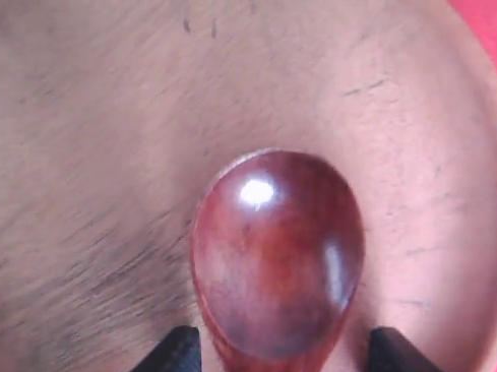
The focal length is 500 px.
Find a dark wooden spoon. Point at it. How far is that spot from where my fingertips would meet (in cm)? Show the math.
Where the fingertips would meet: at (289, 364), depth ≈ 12.0 cm
Dark wooden spoon: at (276, 255), depth ≈ 11.1 cm
Forward = object depth − fingertip depth = 11.1 − 12.0 = -0.9 cm
Right of the fingertips ≈ -0.3 cm
Down from the fingertips ≈ -2.7 cm
Total distance = √(forward² + right² + down²) = √((-0.9)² + (-0.3)² + (-2.7)²) = 2.9 cm
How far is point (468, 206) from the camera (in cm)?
12.4
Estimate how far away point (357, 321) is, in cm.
12.8
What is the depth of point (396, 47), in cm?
12.1
